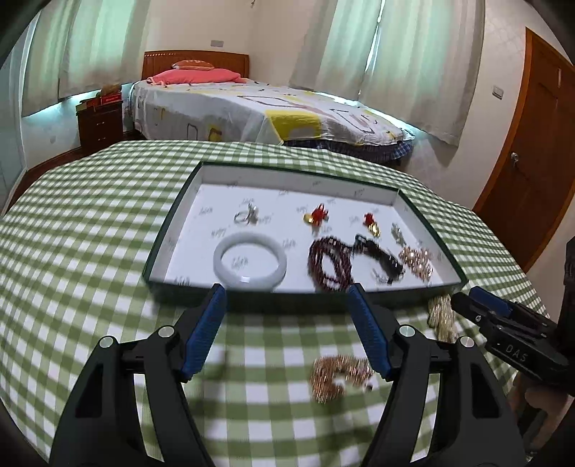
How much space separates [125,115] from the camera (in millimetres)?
1537

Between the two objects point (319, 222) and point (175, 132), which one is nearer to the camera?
point (319, 222)

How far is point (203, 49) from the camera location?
1.729 meters

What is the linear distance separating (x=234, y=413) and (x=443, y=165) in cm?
185.3

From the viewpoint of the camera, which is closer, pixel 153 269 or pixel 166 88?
pixel 153 269

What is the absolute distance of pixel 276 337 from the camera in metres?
0.156

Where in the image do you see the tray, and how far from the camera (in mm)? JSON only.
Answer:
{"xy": [169, 248], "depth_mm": 188}

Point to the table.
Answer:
(90,223)

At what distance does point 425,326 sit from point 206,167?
0.339 metres

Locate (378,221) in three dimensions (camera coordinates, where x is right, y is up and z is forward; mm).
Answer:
(135, 16, 314)

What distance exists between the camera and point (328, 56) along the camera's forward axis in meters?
1.489

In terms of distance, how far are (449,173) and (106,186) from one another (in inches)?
74.72

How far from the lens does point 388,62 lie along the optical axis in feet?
3.989

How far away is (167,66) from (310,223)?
2466 mm

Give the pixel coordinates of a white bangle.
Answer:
[250, 259]

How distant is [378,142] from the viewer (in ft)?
3.429

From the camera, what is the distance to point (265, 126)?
0.521 m

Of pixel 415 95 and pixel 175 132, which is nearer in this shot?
pixel 175 132

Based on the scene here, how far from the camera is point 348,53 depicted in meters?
1.376

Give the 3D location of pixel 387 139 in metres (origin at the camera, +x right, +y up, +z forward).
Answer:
(0.584, 0.542, 1.127)
